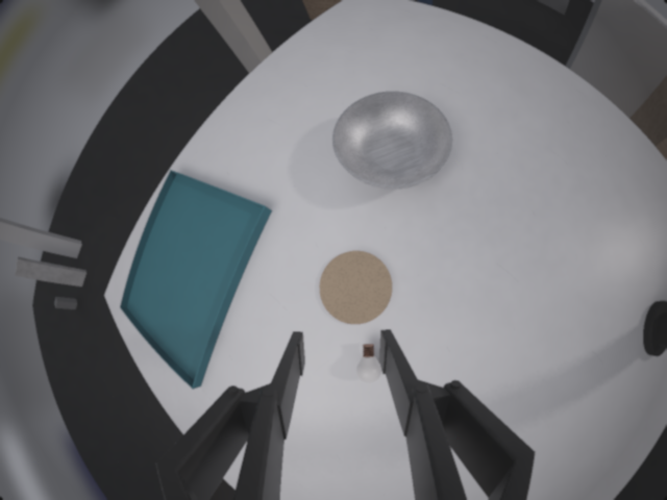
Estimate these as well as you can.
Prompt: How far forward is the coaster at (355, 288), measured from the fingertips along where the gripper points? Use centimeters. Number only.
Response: 15.0

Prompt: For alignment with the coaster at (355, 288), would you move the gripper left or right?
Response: right

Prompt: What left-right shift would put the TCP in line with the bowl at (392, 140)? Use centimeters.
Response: right by 7.3

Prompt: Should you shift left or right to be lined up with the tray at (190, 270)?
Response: left

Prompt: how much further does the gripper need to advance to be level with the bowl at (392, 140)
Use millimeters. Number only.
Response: 202

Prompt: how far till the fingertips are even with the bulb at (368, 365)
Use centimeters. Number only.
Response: 9.8

